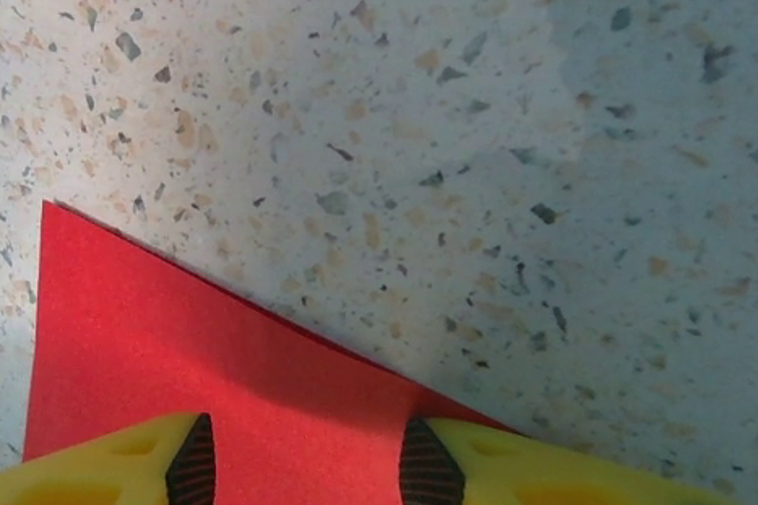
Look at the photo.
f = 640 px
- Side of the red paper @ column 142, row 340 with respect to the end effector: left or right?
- Left.
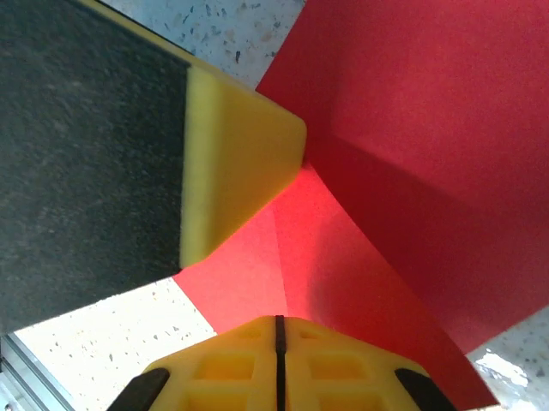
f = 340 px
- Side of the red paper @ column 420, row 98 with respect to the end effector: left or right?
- Right.
